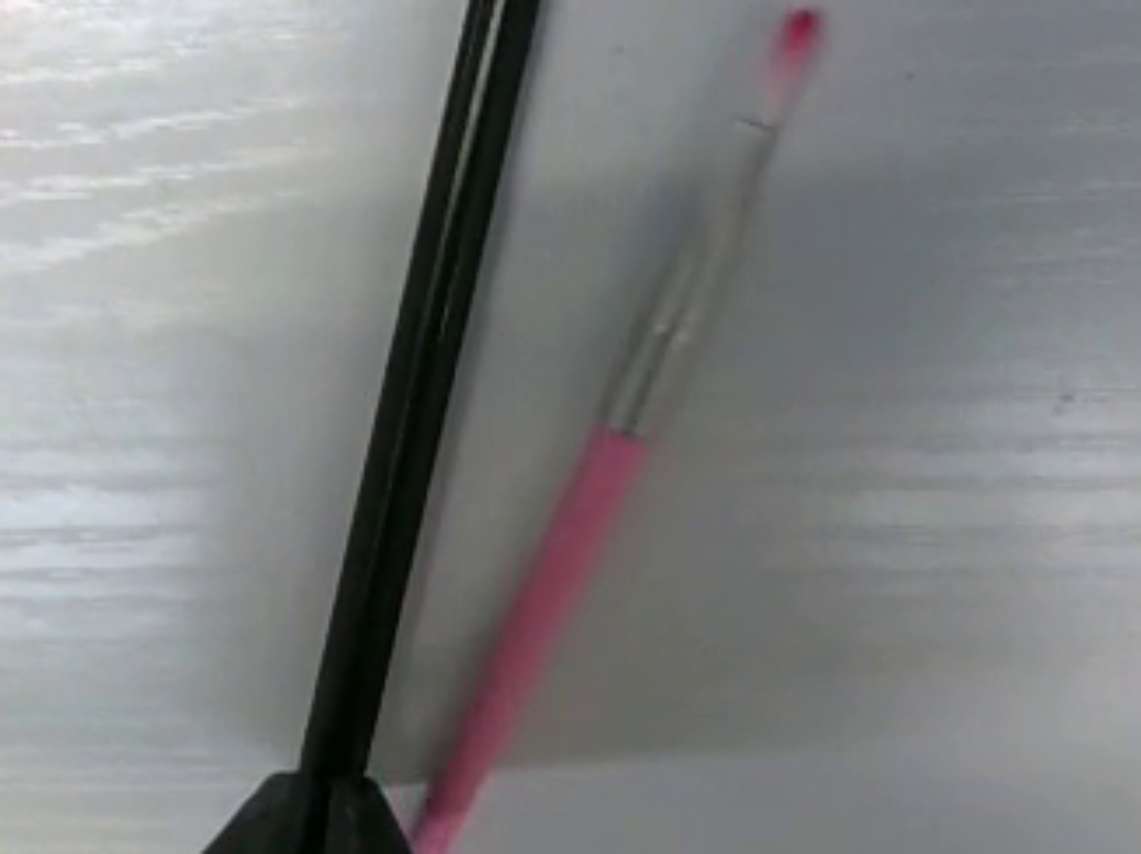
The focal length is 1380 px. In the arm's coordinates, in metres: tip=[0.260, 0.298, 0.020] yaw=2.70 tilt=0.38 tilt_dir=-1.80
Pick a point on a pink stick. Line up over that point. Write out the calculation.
Pink stick: at (610, 460)
Going straight down, the gripper lands at: (328, 771)
Error right in the image ≈ 0.028 m
Error up in the image ≈ 0.039 m
Image right, in the arm's axes = (cos(yaw), sin(yaw)) = (cos(2.70), sin(2.70)) = (-0.904, 0.427)
Image up, in the arm's axes = (-sin(yaw), cos(yaw)) = (-0.427, -0.904)
Move = error right × image right + error up × image up = 0.028 × (-0.904, 0.427) + 0.039 × (-0.427, -0.904) = (-0.042, -0.023) m
New position = tip + move = (0.260, 0.298) + (-0.042, -0.023) = (0.218, 0.275) m
Length of the move = √((-0.042)² + (-0.023)²) = 0.048 m
Lined up before the move (within 0.02 m)? 0.048 ≥ 0.02, so no
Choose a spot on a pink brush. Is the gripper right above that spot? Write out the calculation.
Pink brush: at (666, 344)
Going straight down, the gripper lands at: (328, 771)
Error right in the image ≈ 0.032 m
Error up in the image ≈ 0.051 m
Image right, in the arm's axes = (cos(yaw), sin(yaw)) = (cos(2.70), sin(2.70)) = (-0.904, 0.427)
Image up, in the arm's axes = (-sin(yaw), cos(yaw)) = (-0.427, -0.904)
Move = error right × image right + error up × image up = 0.032 × (-0.904, 0.427) + 0.051 × (-0.427, -0.904) = (-0.051, -0.032) m
New position = tip + move = (0.260, 0.298) + (-0.051, -0.032) = (0.209, 0.266) m
Length of the move = √((-0.051)² + (-0.032)²) = 0.060 m
Lined up (within 0.02 m)? 0.060 ≥ 0.02, so no
